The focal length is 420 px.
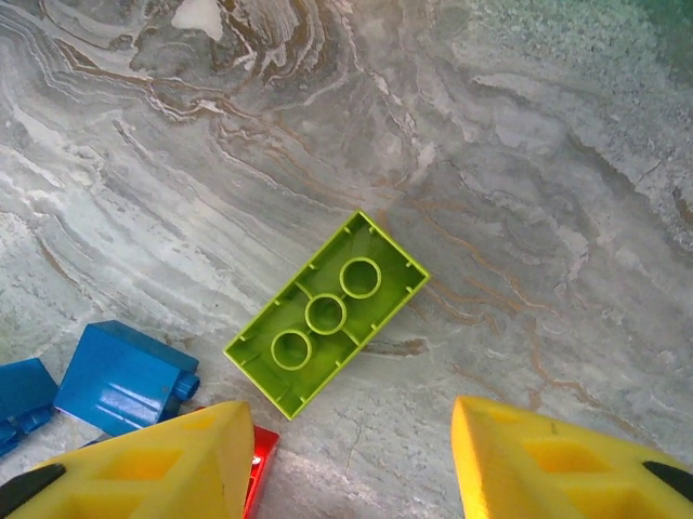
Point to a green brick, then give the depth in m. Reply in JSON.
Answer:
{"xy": [326, 313], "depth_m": 0.139}

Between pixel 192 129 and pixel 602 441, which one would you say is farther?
pixel 192 129

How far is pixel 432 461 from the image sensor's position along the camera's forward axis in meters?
0.150

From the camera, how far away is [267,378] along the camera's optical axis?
0.137 m

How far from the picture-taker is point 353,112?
15.8cm

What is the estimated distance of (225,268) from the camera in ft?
0.525

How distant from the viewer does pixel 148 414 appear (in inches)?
5.69

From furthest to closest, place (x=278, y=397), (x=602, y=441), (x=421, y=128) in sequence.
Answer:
(x=421, y=128), (x=278, y=397), (x=602, y=441)

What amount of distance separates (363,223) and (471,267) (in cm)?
4.4

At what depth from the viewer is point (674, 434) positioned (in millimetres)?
144

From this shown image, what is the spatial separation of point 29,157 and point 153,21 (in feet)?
0.243

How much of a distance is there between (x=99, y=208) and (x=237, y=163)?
5.8 cm

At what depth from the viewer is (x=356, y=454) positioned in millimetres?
153

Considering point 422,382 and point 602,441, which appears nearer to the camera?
point 602,441

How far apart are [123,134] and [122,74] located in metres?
0.025

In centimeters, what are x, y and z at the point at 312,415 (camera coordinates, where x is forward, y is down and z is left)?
(15.5, 5.7, 1.3)

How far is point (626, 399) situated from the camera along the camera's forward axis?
14.6 centimetres

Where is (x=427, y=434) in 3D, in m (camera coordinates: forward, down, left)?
(0.151, 0.063, -0.028)
